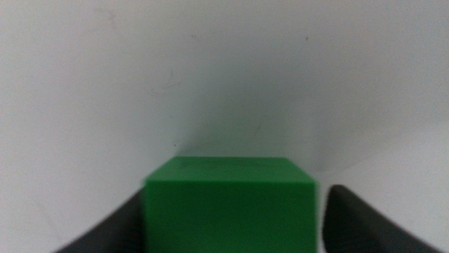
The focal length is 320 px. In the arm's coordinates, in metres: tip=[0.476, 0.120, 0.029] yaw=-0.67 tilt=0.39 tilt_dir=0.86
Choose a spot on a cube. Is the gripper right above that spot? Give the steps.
Cube: pixel (230, 204)
Going straight down, the gripper lands at: (239, 213)
Offset right in the picture ~ -0.004 m
Offset up in the picture ~ 0.010 m
Picture right, in the arm's axes = (cos(yaw), sin(yaw)) = (cos(-0.67), sin(-0.67)) = (0.784, -0.621)
Picture up, in the arm's axes = (-sin(yaw), cos(yaw)) = (0.621, 0.784)
Move = offset right * picture right + offset up * picture up = -0.004 * (0.784, -0.621) + 0.010 * (0.621, 0.784) = (0.003, 0.010) m
Goal = tip + move = (0.476, 0.120) + (0.003, 0.010) = (0.479, 0.130) m
Distance to move = sqrt(0.003**2 + 0.010**2) = 0.010 m
Lined up (within 0.02 m)? 0.010 < 0.02, so yes
